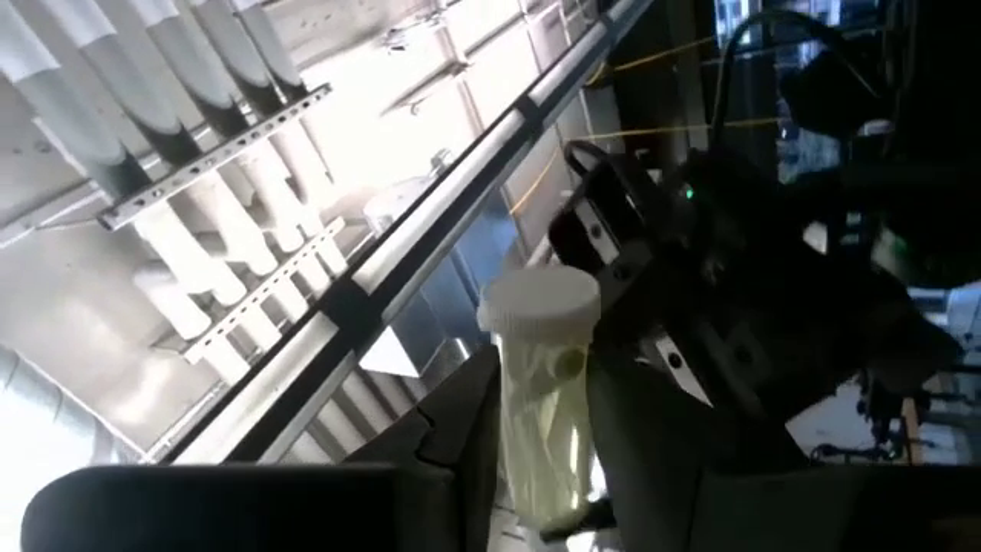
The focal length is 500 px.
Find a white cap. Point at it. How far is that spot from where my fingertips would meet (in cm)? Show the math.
Where the fingertips would meet: at (541, 367), depth ≈ 11.0 cm
White cap: at (540, 301), depth ≈ 9.7 cm
Ahead = object depth - fingertip depth = 9.7 - 11.0 = -1.3 cm
Right of the fingertips ≈ -0.1 cm
Down from the fingertips ≈ -1.5 cm
Distance = √(ahead² + right² + down²) = √((-1.3)² + (-0.1)² + (-1.5)²) = 2.0 cm
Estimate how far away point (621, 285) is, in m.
0.17
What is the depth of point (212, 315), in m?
1.49
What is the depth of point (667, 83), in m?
4.07
